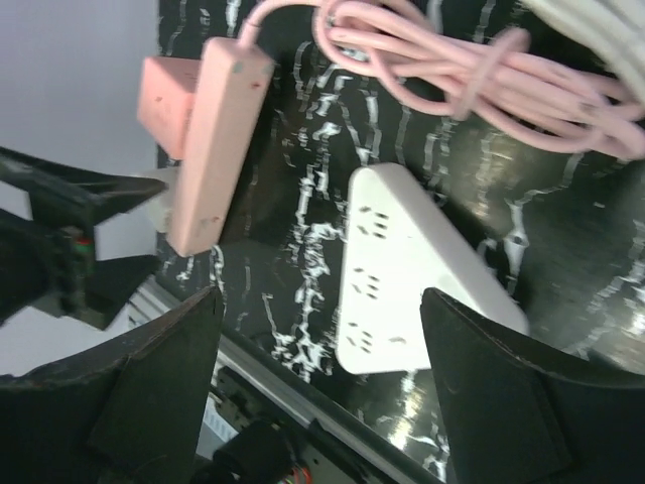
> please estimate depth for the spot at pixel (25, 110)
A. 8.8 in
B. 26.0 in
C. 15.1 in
C.
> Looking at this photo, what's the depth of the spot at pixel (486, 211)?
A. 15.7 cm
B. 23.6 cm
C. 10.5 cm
B.
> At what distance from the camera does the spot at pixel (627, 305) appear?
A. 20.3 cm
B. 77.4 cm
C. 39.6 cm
A.
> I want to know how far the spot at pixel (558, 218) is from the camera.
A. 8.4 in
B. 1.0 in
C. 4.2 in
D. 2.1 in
A.
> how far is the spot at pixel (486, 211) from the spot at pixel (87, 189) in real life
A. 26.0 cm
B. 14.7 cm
A.
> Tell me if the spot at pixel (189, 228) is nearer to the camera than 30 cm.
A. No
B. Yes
A.
